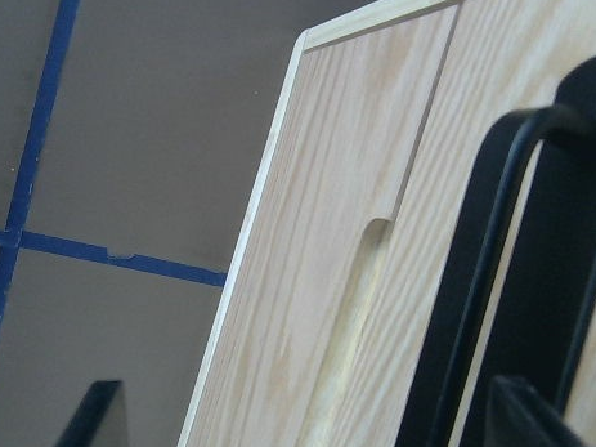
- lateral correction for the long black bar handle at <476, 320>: Right 4 centimeters
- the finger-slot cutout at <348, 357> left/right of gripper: Right
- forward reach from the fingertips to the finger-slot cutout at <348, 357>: 10 centimeters
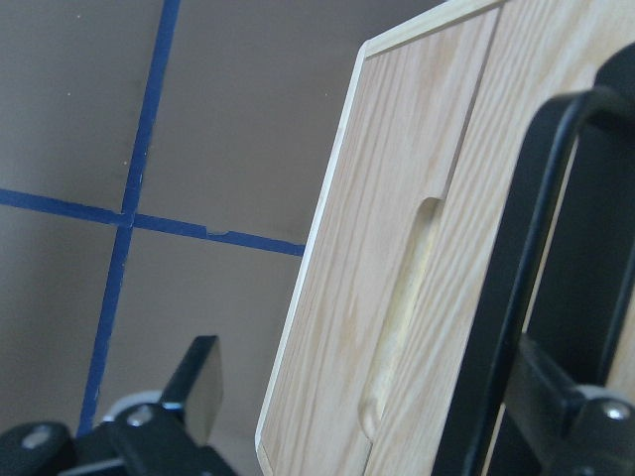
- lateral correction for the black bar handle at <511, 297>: Right 4 centimeters
